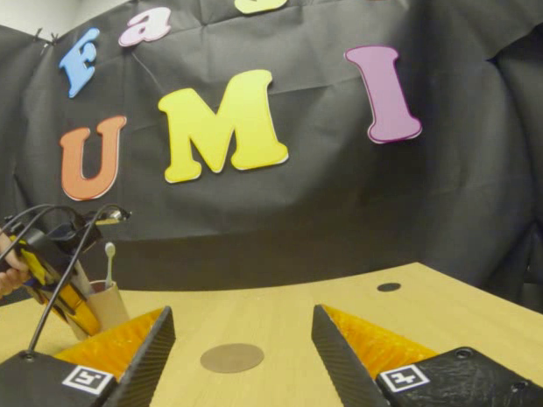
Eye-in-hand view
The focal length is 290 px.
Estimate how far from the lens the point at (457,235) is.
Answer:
Approximately 23.4 inches
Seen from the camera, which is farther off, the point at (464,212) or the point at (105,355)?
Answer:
The point at (464,212)
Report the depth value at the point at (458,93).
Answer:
Approximately 22.6 inches
